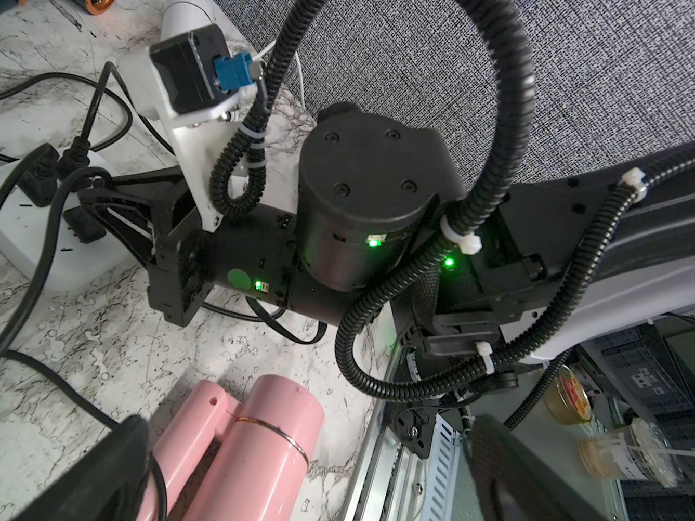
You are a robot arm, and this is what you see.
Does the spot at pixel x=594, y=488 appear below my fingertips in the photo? yes
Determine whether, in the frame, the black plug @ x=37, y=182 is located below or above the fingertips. above
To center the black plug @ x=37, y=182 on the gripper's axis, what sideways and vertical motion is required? 0.187 meters left and 0.007 meters up
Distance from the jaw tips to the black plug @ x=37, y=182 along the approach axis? 0.172 meters
